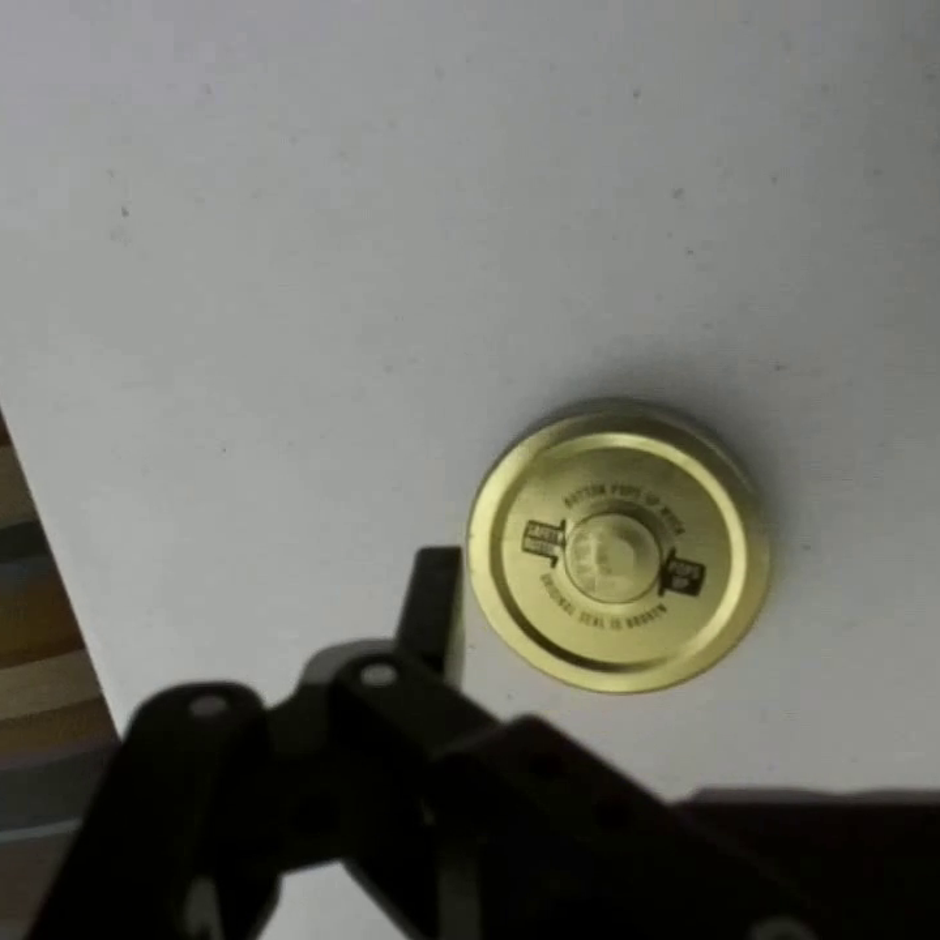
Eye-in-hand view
- Planning a pinch grasp on the lid: how wide is it?
A) 43 millimetres
B) 64 millimetres
- B)
